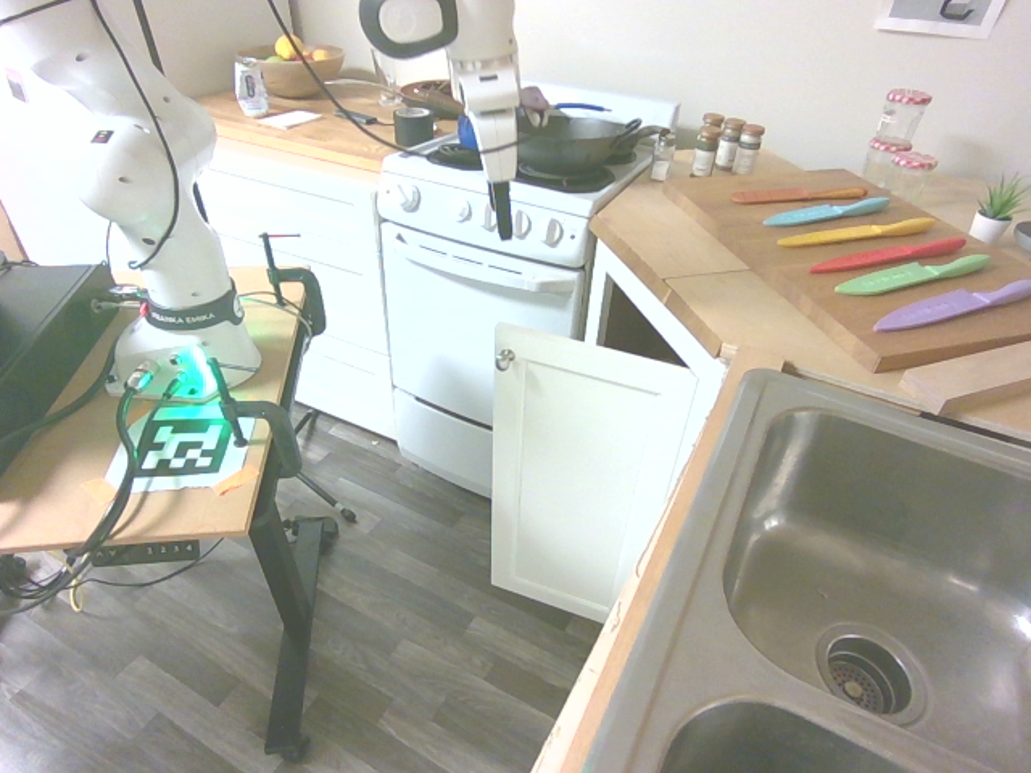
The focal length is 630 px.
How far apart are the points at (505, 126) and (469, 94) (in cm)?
5.2
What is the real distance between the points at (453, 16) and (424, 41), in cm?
4.1
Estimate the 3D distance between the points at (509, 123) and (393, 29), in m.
0.158
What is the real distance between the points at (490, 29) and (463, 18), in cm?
3.2
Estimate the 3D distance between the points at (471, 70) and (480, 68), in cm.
1.2
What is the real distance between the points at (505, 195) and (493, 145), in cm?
8.7
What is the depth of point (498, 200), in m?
0.817
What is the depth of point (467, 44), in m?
0.722
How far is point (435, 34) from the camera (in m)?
0.698
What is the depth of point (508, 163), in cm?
74.7
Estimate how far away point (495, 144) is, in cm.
73.4
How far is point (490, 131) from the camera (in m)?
0.727
